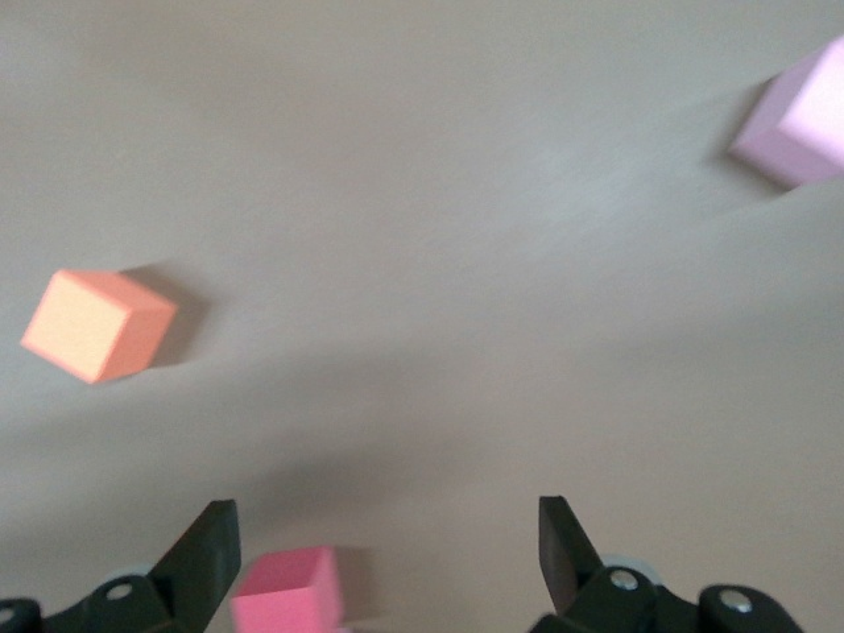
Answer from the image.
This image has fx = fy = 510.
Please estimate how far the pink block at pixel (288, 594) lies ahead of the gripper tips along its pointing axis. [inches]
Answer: around 7.2in
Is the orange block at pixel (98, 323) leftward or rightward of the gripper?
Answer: left
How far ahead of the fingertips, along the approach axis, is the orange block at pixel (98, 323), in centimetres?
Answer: around 20.1cm
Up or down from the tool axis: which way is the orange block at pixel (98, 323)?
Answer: up
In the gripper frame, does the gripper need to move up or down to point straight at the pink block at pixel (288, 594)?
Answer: down
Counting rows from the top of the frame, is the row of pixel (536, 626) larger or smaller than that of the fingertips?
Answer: larger
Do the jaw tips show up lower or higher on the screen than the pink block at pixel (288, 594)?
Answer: higher
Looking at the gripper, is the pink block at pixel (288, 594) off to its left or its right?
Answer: left
